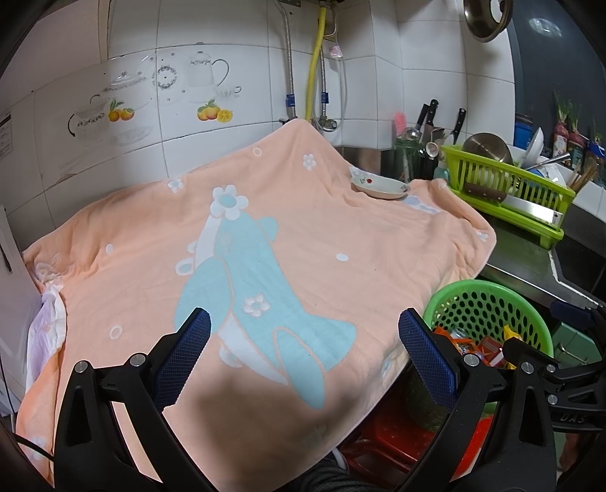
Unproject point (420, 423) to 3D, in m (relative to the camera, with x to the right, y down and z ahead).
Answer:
(0.231, 0.359, 0.323)

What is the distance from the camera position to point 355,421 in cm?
22.3

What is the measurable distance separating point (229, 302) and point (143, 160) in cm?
39.4

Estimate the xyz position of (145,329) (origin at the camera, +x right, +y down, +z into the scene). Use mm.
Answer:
(-220, 117, 253)

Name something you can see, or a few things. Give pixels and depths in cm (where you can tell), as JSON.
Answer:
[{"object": "peach towel", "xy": [265, 246], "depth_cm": 43.1}, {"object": "dish", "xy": [381, 187]}]

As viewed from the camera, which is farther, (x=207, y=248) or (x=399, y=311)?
(x=207, y=248)

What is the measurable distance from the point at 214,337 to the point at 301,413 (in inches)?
5.51

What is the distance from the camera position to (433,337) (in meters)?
0.079

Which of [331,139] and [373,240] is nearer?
[373,240]

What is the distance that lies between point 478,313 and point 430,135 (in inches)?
27.18

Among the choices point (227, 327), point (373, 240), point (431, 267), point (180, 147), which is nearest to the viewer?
point (227, 327)

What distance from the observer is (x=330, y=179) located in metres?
0.627

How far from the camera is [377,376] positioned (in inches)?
9.68

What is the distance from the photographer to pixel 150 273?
1.190ft

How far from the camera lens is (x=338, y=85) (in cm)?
71.2

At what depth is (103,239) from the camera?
1.220 ft

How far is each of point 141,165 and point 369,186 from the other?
64.7 cm

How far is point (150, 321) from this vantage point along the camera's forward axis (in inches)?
10.48
